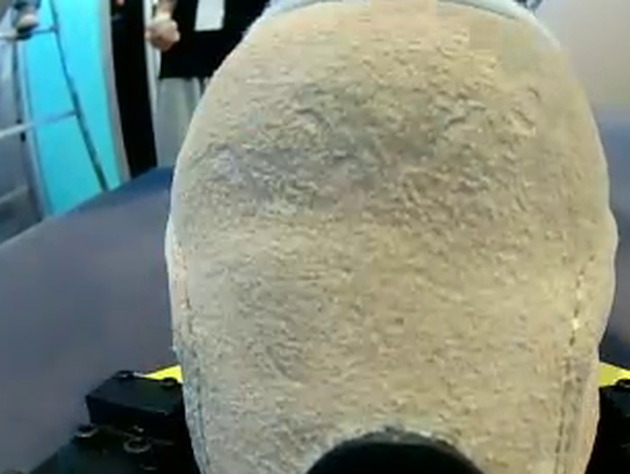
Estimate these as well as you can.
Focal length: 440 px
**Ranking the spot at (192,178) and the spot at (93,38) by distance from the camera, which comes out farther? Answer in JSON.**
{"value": "spot at (93,38)"}

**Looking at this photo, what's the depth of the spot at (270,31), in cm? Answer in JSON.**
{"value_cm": 6.3}

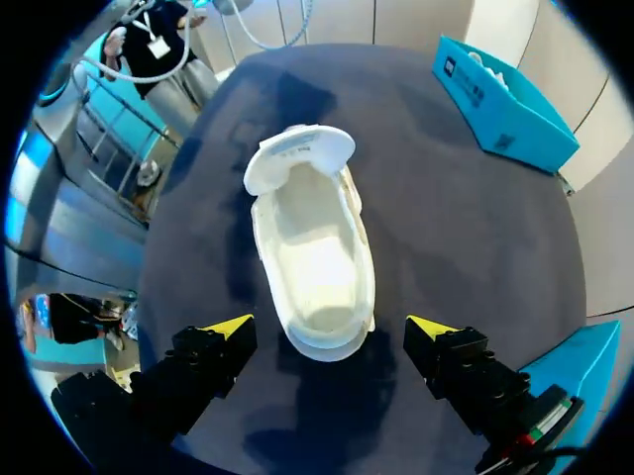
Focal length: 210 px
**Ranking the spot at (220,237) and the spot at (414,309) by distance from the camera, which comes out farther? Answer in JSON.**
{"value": "spot at (220,237)"}

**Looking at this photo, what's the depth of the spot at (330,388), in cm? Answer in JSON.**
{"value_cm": 20.4}

